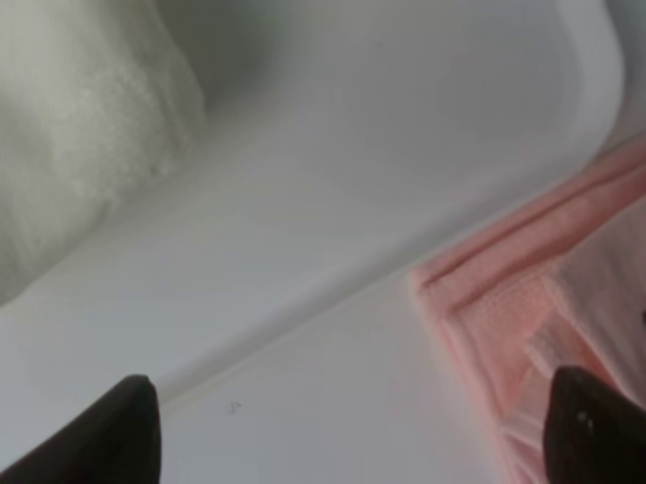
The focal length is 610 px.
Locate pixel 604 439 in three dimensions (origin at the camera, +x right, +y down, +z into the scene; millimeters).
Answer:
(40, 28, 87)

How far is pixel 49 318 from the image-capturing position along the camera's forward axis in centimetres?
19.3

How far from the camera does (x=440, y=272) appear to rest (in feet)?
0.714

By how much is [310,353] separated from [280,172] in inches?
2.48

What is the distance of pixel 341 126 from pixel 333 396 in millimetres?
93

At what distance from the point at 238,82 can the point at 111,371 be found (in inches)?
4.00

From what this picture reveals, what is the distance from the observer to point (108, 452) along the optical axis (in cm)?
8.6

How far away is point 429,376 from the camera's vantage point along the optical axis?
0.730ft

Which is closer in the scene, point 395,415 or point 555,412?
point 555,412

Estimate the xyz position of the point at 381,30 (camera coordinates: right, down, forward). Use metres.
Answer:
(0.019, -0.067, 0.200)

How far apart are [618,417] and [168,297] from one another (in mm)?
146

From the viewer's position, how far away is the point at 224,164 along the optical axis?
19.7cm

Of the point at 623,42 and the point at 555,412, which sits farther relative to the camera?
the point at 623,42

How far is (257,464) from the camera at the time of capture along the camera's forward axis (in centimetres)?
21.5

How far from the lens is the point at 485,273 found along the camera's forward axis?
22.0 centimetres

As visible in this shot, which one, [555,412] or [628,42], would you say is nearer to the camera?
[555,412]

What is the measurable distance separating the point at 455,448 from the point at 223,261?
0.111m

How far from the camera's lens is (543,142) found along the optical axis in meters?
0.218

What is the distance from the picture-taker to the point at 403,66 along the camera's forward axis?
203mm

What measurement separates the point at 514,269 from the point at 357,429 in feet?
0.263

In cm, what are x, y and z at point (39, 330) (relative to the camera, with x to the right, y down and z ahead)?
(-8.8, 2.9, 19.3)
